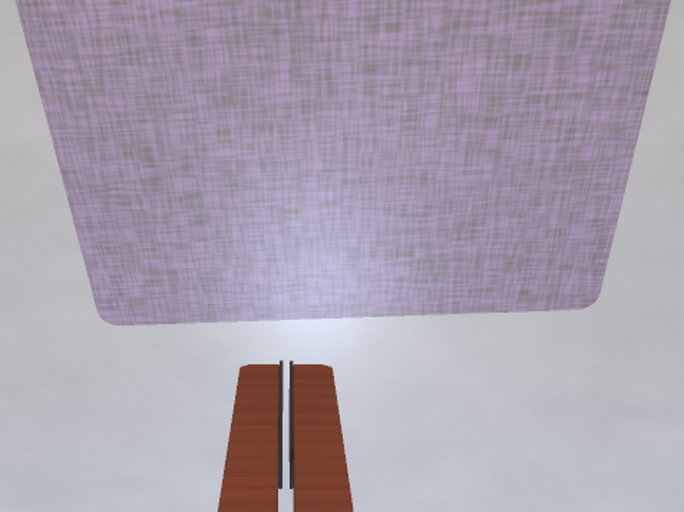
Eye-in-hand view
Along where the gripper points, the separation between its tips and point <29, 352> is 181 mm.
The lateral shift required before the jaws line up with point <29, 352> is 134 mm left.
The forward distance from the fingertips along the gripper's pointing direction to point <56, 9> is 178 mm.
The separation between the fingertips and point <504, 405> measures 306 mm.
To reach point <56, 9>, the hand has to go left.
